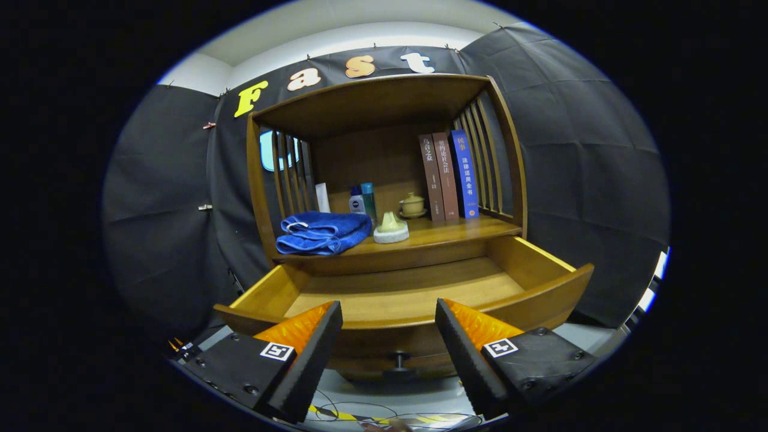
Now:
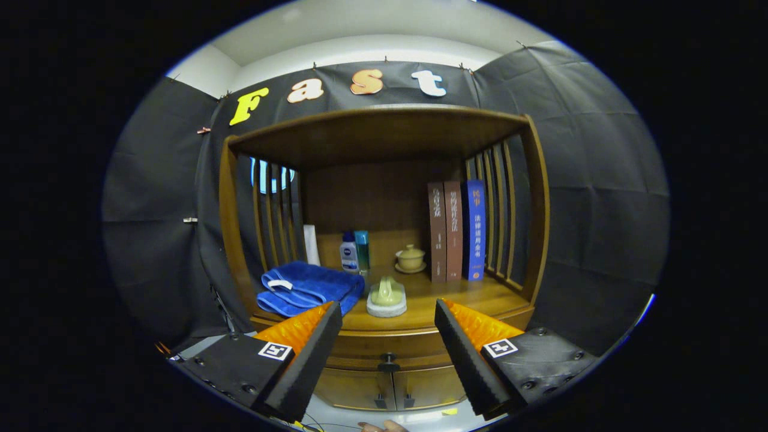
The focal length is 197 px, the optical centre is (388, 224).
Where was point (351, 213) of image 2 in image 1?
[357, 172]
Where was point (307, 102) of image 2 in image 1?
[306, 89]
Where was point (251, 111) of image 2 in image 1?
[253, 103]
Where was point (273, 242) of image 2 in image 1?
[291, 196]
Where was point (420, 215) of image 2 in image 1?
[417, 167]
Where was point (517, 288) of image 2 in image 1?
[509, 217]
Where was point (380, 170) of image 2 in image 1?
[378, 134]
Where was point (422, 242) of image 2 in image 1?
[421, 191]
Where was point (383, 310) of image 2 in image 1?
[388, 235]
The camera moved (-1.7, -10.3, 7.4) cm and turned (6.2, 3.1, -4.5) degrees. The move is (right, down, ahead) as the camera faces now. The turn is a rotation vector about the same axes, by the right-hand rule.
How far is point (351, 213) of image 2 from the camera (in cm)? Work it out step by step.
Match in image 1: (357, 172)
Lens distortion: too large to triangulate
Estimated depth ~ 59.5 cm
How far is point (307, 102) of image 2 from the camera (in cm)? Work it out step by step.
Match in image 1: (306, 89)
Lens distortion: too large to triangulate
Estimated depth ~ 83.7 cm
